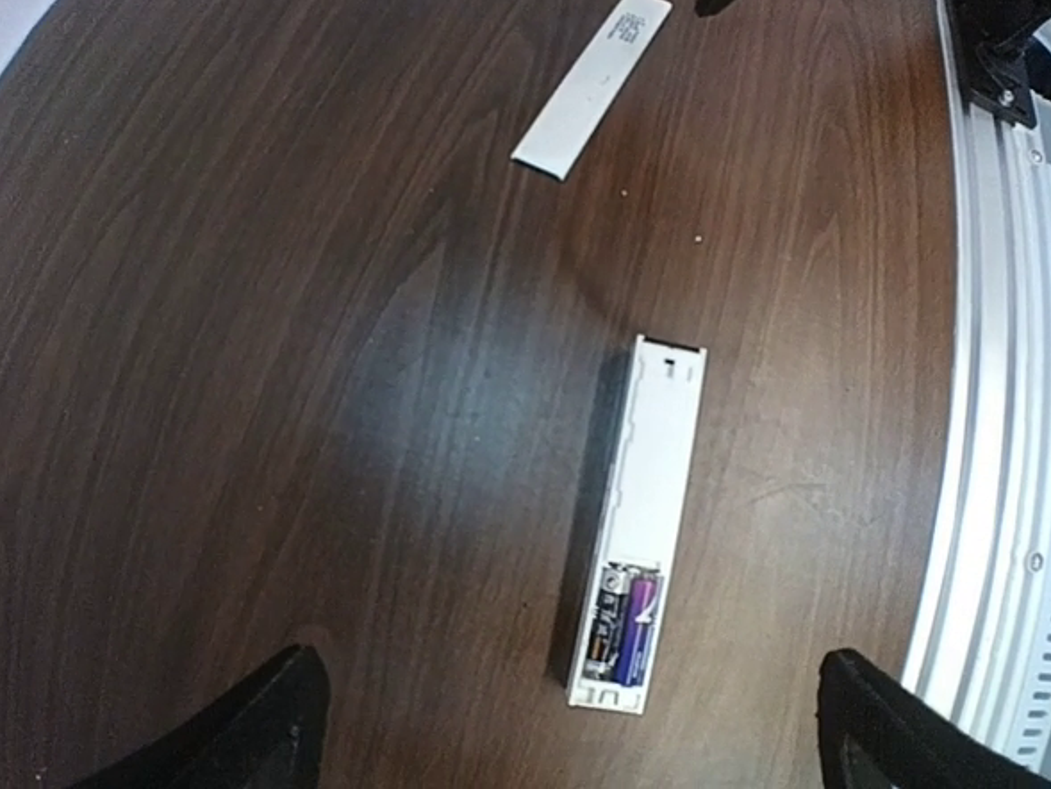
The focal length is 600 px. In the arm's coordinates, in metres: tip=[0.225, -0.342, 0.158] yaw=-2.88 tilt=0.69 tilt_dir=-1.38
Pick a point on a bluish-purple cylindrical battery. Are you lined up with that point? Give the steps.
Bluish-purple cylindrical battery: pixel (630, 668)
Going straight down, the gripper lands at: (549, 603)
Error right in the picture: about 0.031 m
Error up in the picture: about -0.025 m
Picture right, in the arm's axes = (cos(yaw), sin(yaw)) = (cos(-2.88), sin(-2.88)) = (-0.966, -0.259)
Picture up, in the arm's axes = (-sin(yaw), cos(yaw)) = (0.259, -0.966)
Move = error right * picture right + error up * picture up = 0.031 * (-0.966, -0.259) + (-0.025) * (0.259, -0.966) = (-0.036, 0.016) m
New position = tip + move = (0.225, -0.342) + (-0.036, 0.016) = (0.189, -0.326) m
Length of the move = sqrt((-0.036)^2 + 0.016^2) = 0.039 m
Lined up (within 0.02 m)? 0.039 >= 0.02, so no
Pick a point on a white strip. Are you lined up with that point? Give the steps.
White strip: pixel (582, 97)
Going straight down, the gripper lands at: (549, 603)
Error right in the picture: about 0.015 m
Error up in the picture: about 0.248 m
Picture right, in the arm's axes = (cos(yaw), sin(yaw)) = (cos(-2.88), sin(-2.88)) = (-0.966, -0.259)
Picture up, in the arm's axes = (-sin(yaw), cos(yaw)) = (0.259, -0.966)
Move = error right * picture right + error up * picture up = 0.015 * (-0.966, -0.259) + 0.248 * (0.259, -0.966) = (0.050, -0.243) m
New position = tip + move = (0.225, -0.342) + (0.050, -0.243) = (0.275, -0.585) m
Length of the move = sqrt(0.050^2 + (-0.243)^2) = 0.248 m
Lined up (within 0.02 m)? 0.248 >= 0.02, so no
